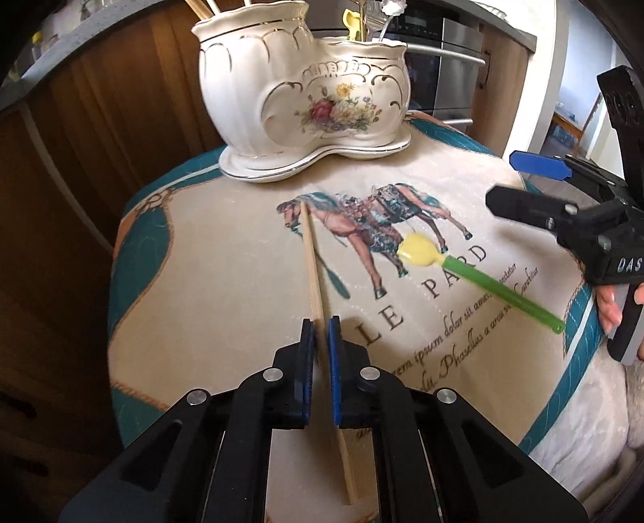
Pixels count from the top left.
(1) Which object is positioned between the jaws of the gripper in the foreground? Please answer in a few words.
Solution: A thin wooden stick
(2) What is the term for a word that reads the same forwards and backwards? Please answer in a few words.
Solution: A palindrome
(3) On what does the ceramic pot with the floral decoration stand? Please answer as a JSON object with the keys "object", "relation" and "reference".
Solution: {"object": "ceramic pot", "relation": "on", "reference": "saucer"}
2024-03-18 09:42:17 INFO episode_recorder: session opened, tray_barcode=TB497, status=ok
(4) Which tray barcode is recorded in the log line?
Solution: The recorded tray barcode is TB497.
(5) Where along the depth axis is the wooden chopstick at (312, 262), counting from the camera, in cm?
Solution: ~15.4 cm
(6) Along the viewing direction, how far away is the holder at (305, 80), in cm?
Solution: ~13.0 cm
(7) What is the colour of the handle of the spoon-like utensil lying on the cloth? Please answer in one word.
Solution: Green
(8) How much is the distance from pixel (202, 280) to pixel (195, 259), in cm?
Solution: ~2.1 cm
